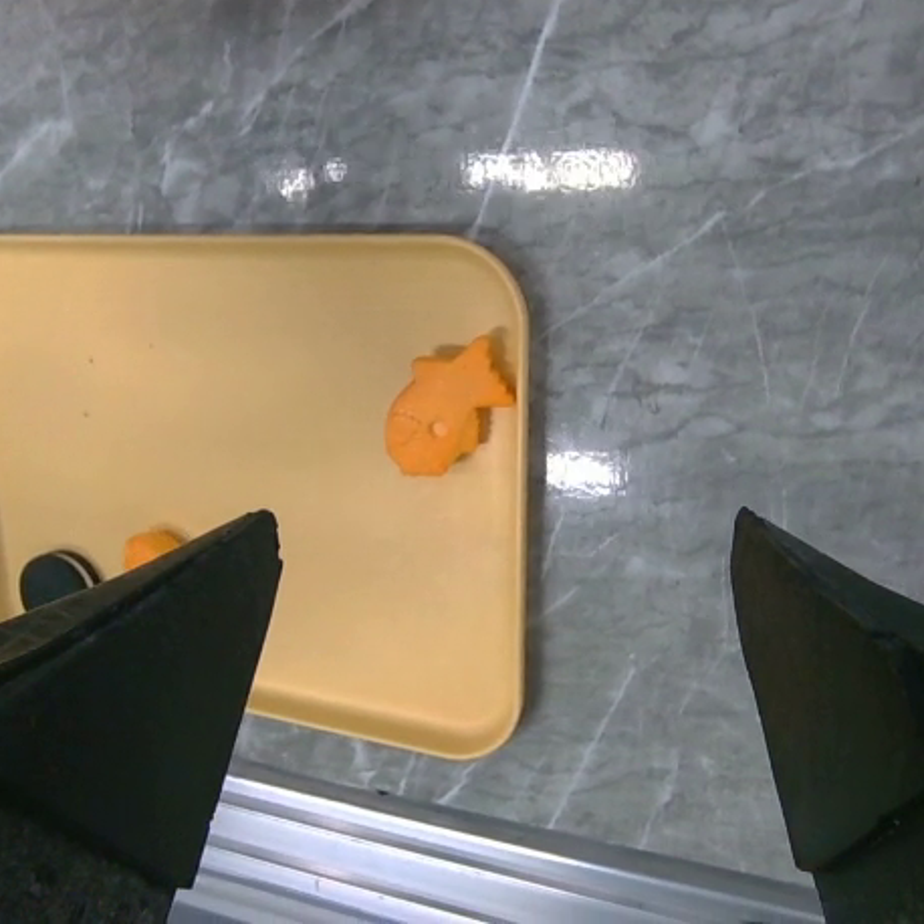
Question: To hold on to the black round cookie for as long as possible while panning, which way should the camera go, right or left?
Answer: left

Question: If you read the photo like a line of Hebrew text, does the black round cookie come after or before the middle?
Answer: after

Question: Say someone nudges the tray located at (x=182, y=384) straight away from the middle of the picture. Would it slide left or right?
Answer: left

